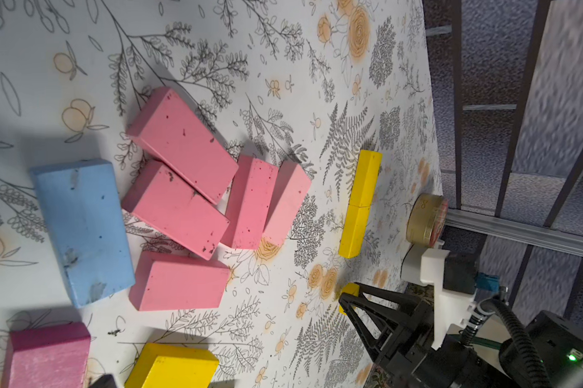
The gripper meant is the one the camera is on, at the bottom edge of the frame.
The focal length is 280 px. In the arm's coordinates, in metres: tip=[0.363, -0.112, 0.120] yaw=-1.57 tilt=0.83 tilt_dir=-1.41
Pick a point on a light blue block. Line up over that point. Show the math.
Light blue block: pixel (77, 188)
Where the gripper would land: (135, 289)
Gap right in the picture ≈ -0.017 m
Gap up in the picture ≈ 0.054 m
Picture right, in the arm's axes = (cos(yaw), sin(yaw)) = (cos(-1.57), sin(-1.57)) = (0.001, -1.000)
Picture up, in the arm's axes = (-sin(yaw), cos(yaw)) = (1.000, 0.001)
Move = gap right × picture right + gap up × picture up = -0.017 × (0.001, -1.000) + 0.054 × (1.000, 0.001) = (0.054, 0.017) m
Target = tip + move = (0.363, -0.112) + (0.054, 0.017) = (0.417, -0.095) m
Length of the move = √(0.054² + 0.017²) = 0.057 m
Lined up already (within 0.02 m)? 0.057 ≥ 0.02, so no
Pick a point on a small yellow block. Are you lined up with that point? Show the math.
Small yellow block: pixel (367, 170)
Where the gripper would land: (135, 289)
Gap right in the picture ≈ 0.268 m
Gap up in the picture ≈ 0.027 m
Picture right, in the arm's axes = (cos(yaw), sin(yaw)) = (cos(-1.57), sin(-1.57)) = (0.001, -1.000)
Picture up, in the arm's axes = (-sin(yaw), cos(yaw)) = (1.000, 0.001)
Move = gap right × picture right + gap up × picture up = 0.268 × (0.001, -1.000) + 0.027 × (1.000, 0.001) = (0.027, -0.268) m
Target = tip + move = (0.363, -0.112) + (0.027, -0.268) = (0.390, -0.380) m
Length of the move = √(0.027² + (-0.268)²) = 0.269 m
Lined up (within 0.02 m)? 0.269 ≥ 0.02, so no
